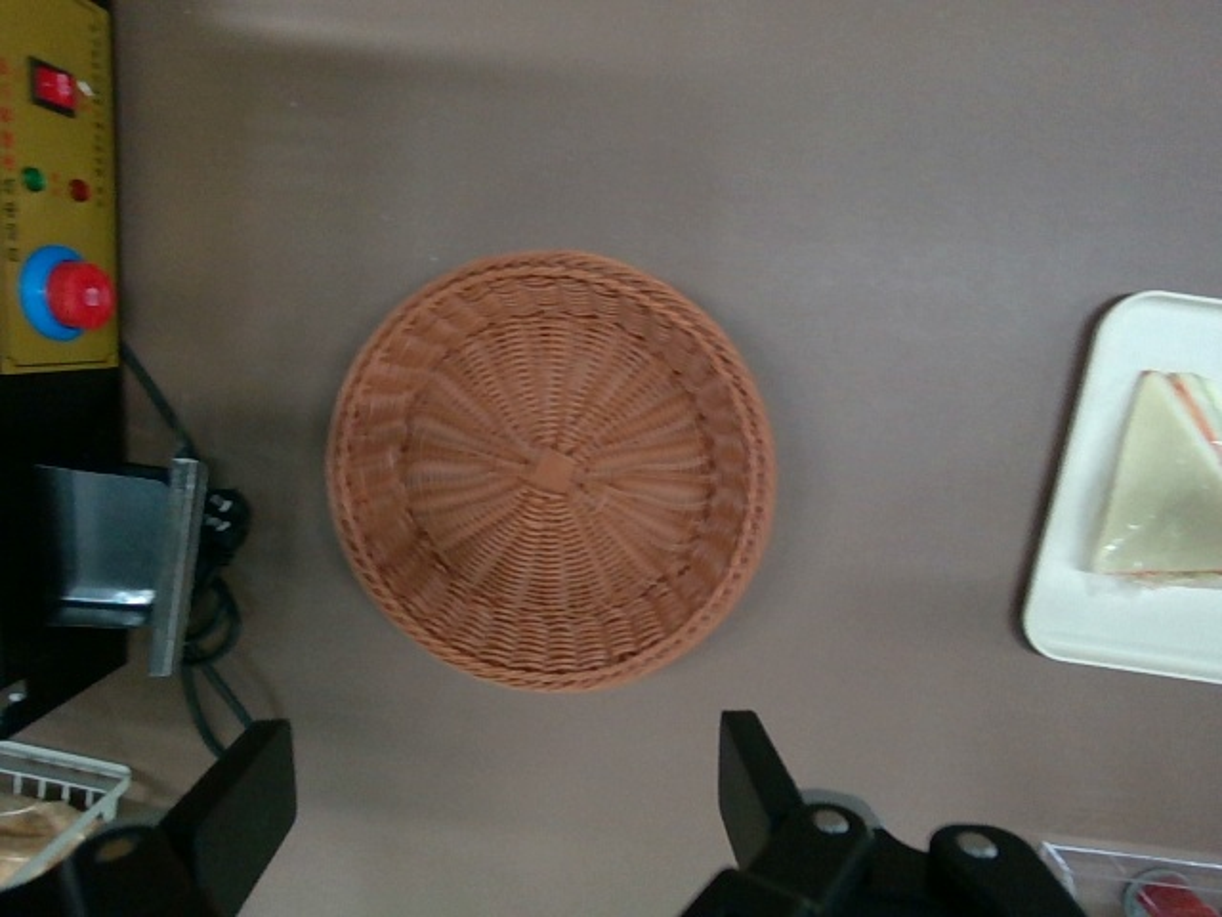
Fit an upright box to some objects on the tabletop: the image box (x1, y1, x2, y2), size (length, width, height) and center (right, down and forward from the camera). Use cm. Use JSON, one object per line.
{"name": "brown wicker basket", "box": [328, 252, 775, 692], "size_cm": [28.4, 28.1, 5.7], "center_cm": [-3.8, 1.2, 50.9]}

